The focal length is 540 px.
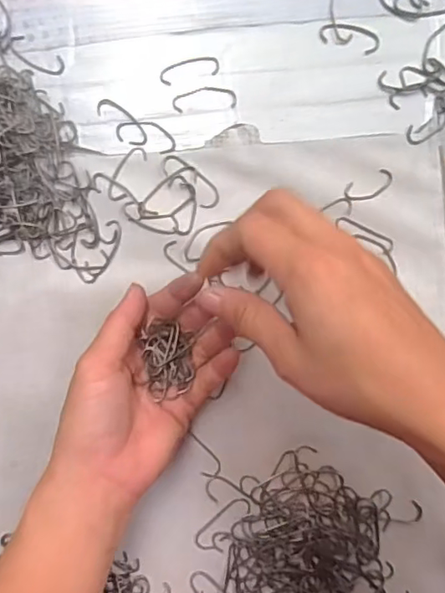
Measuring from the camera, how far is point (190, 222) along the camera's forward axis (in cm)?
34.2

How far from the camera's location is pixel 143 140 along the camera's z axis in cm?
33.9

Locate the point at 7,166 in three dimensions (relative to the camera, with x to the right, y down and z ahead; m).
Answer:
(-0.132, -0.080, 0.328)

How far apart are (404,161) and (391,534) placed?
24.3cm

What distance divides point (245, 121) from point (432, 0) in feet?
0.449

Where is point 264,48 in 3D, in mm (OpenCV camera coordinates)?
(26, -154, 339)

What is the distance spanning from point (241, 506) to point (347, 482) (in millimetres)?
72

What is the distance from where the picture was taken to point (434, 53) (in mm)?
342

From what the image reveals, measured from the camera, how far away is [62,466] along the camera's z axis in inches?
10.74

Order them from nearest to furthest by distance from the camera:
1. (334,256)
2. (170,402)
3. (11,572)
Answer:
(334,256) → (11,572) → (170,402)

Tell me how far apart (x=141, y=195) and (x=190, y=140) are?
0.046 m

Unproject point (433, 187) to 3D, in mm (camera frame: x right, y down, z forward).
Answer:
(134, -69, 346)

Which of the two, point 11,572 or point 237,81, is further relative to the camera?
point 237,81

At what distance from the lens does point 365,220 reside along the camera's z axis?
346 millimetres

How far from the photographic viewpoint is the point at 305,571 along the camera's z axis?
13.97 inches

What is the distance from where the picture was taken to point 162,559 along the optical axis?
0.353m

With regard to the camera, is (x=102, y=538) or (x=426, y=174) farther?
(x=426, y=174)

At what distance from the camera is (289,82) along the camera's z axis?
34.1cm

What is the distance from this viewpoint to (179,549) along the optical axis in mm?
353

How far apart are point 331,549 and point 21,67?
0.367 meters

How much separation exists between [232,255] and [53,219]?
14.5 centimetres

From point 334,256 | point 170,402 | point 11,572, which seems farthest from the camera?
point 170,402

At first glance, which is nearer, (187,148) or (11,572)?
(11,572)
